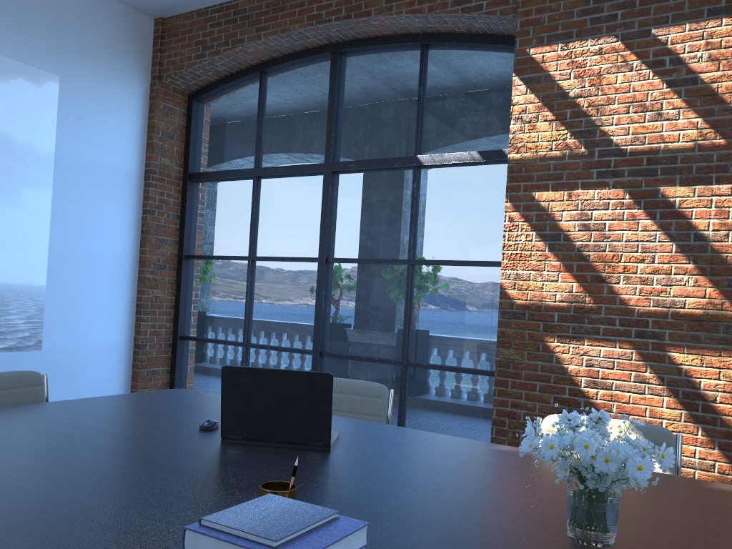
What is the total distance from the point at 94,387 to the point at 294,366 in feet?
6.18

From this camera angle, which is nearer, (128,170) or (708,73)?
(708,73)

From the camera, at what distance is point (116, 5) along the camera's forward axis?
5.87m

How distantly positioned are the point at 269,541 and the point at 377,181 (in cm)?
457

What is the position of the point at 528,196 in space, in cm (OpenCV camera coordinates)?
(109, -69, 423)

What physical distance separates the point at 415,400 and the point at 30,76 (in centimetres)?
414

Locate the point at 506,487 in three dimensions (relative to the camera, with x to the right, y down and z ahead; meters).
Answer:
(0.42, 0.56, 1.89)

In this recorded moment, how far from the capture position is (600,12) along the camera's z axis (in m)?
4.03

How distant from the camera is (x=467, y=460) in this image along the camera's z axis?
7.25ft

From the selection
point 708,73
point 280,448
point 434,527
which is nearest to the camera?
point 434,527

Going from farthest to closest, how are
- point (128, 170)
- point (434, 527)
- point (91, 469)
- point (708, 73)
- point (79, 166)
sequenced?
1. point (128, 170)
2. point (79, 166)
3. point (708, 73)
4. point (91, 469)
5. point (434, 527)

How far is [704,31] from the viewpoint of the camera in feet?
12.2

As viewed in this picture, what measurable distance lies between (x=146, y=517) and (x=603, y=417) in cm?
112

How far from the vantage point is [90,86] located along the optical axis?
5691mm

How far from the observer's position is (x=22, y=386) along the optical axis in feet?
9.52

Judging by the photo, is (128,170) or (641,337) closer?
(641,337)

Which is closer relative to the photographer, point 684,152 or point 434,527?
point 434,527

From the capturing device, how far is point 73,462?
6.16 ft

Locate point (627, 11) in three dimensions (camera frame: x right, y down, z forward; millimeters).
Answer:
(1629, -1795, 3948)

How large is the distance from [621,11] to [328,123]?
256cm

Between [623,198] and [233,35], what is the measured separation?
12.4 feet

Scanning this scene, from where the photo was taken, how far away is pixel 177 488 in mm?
1688

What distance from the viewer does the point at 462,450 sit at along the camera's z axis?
7.71ft
